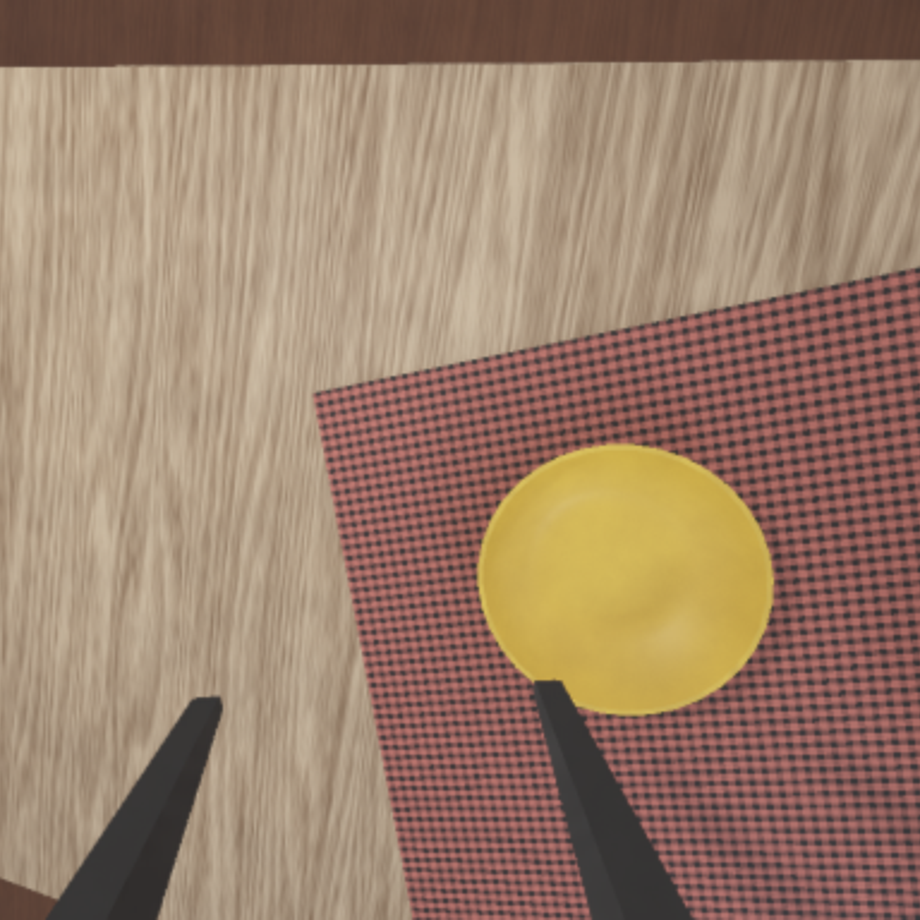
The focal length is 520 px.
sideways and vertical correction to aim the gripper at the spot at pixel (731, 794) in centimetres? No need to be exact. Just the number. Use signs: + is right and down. [22, 22]
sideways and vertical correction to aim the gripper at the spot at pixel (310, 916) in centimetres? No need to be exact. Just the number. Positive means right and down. [-7, 39]
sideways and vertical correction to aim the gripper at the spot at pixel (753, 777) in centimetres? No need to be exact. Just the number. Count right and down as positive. [23, 21]
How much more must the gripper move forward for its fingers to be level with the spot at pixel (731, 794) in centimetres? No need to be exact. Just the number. 13
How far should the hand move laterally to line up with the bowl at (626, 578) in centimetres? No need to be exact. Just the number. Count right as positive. 15
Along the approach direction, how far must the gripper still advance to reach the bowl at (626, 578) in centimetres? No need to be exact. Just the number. 18
